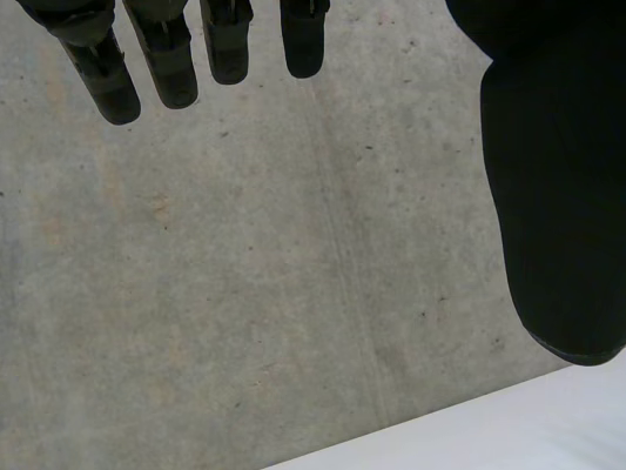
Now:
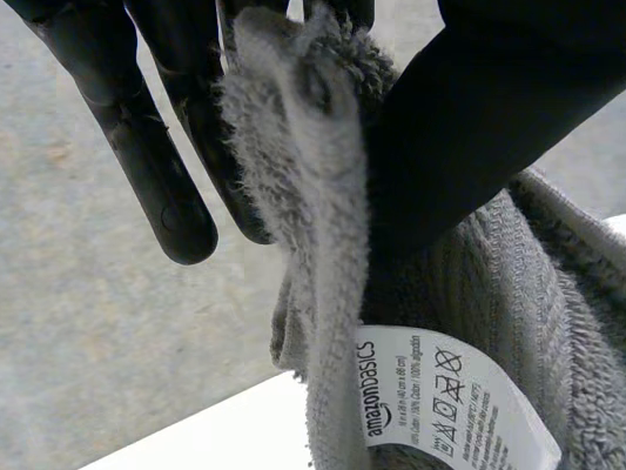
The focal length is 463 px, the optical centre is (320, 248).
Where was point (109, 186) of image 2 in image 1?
[196, 238]
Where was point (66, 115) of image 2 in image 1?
[169, 173]
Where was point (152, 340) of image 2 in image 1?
[213, 391]
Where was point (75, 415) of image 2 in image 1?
[130, 456]
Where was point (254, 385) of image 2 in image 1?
[306, 454]
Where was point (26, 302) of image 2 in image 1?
[106, 338]
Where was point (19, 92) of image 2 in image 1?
[134, 151]
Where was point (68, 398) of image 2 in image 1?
[127, 438]
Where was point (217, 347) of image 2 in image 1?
[275, 407]
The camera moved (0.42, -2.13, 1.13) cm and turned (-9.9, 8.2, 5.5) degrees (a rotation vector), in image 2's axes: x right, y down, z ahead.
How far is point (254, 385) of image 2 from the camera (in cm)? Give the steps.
In image 1: (306, 454)
Lens distortion: small
Corrected for the turn = (306, 454) rotated by (9.9, -8.2, -5.5) degrees = (257, 369)
Shift in y = 369 - 385 = -16 px
Pixels from centre = 369 - 248 = 121 px
Depth = (focal length · move down - pixels from centre · move ahead) / shift = (463 · (-2.13) - 121 · 1.13) / (-16) = (-986.19 - 136.73) / (-16) = -1122.92 / (-16) = 70.2 cm
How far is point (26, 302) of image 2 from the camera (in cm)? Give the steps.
In image 1: (106, 338)
Lens distortion: small
Corrected for the turn = (106, 338) rotated by (9.9, -8.2, -5.5) degrees = (32, 285)
Shift in y = 285 - 302 = -17 px
Pixels from centre = 285 - 248 = 37 px
Depth = (focal length · move down - pixels from centre · move ahead) / shift = (463 · (-2.13) - 37 · 1.13) / (-17) = (-986.19 - 41.81) / (-17) = -1028 / (-17) = 60.5 cm
